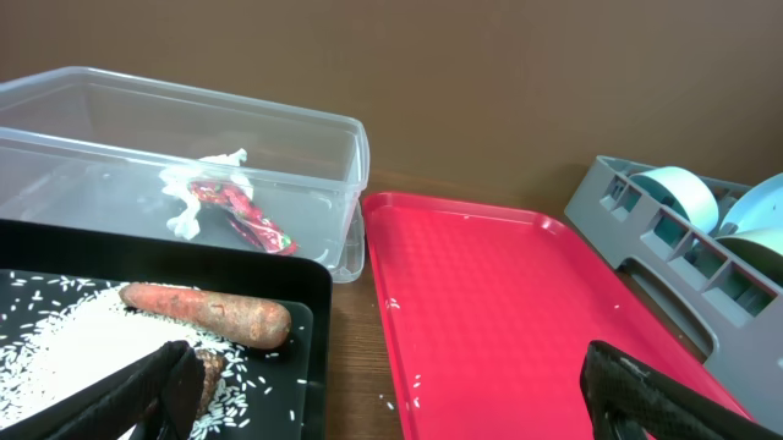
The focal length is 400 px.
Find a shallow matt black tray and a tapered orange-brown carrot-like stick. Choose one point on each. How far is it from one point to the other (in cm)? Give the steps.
Shallow matt black tray: at (50, 249), depth ~ 29.8 cm
Tapered orange-brown carrot-like stick: at (248, 319), depth ~ 27.5 cm
Difference in the image plane ~ 16.6 cm
Depth difference = 29.8 - 27.5 = 2.3 cm
Distance = sqrt(difference in the image plane**2 + depth difference**2) = sqrt(16.6**2 + 2.3**2) = 16.8 cm
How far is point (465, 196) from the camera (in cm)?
61.2
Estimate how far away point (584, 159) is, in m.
0.640
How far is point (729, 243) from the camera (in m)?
0.424
